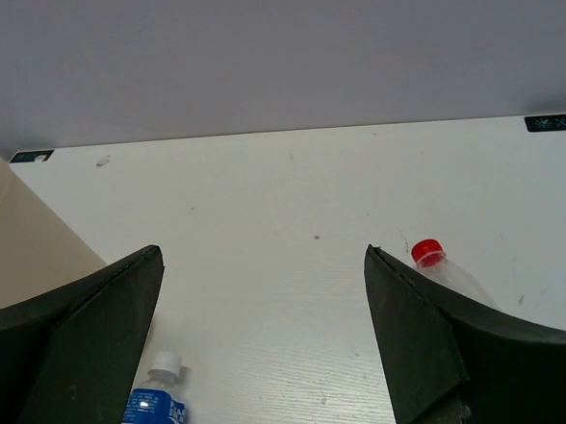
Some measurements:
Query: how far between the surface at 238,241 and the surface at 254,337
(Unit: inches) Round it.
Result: Approx. 6 in.
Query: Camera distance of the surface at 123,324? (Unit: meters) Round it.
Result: Approx. 0.11 m.
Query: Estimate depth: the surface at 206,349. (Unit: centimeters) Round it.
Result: Approx. 43 cm.
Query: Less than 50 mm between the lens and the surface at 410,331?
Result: No.
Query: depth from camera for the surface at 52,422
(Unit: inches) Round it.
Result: Approx. 3 in.
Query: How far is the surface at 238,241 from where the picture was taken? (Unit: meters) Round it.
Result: Approx. 0.52 m.
